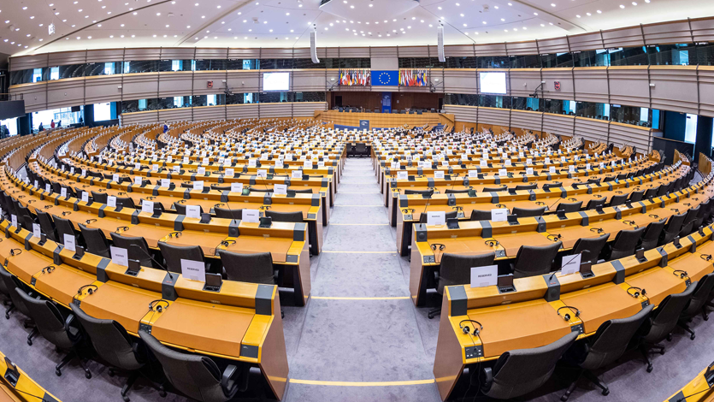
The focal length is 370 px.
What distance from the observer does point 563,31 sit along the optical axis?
82.2 ft

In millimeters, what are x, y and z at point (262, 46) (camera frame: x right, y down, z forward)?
(-9747, -15912, 37640)

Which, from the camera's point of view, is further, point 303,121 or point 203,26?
point 303,121

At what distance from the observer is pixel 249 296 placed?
160 inches

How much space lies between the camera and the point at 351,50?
124 feet

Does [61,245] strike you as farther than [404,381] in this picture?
Yes

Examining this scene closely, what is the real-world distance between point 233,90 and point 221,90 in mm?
1235

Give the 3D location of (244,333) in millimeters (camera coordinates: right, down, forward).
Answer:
(-1121, 1324, 3716)

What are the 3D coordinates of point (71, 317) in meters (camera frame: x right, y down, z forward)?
(-3.24, 1.32, 4.23)

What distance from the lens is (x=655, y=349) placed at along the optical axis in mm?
4775

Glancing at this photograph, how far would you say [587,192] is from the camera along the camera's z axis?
970 centimetres

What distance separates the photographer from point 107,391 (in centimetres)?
415

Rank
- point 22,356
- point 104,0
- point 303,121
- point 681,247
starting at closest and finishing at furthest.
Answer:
point 22,356
point 681,247
point 104,0
point 303,121

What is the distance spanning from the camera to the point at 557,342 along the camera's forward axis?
3301 millimetres

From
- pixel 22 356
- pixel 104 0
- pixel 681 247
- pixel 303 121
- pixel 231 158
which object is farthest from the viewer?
pixel 303 121

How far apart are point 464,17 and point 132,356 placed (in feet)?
97.0

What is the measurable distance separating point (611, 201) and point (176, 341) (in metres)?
9.24

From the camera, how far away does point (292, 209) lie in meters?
8.05

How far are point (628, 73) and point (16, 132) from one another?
4232 centimetres

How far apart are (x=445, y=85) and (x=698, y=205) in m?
30.3

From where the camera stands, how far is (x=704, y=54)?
16.6m

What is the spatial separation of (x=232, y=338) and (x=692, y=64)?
76.8ft

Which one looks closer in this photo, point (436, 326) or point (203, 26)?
point (436, 326)
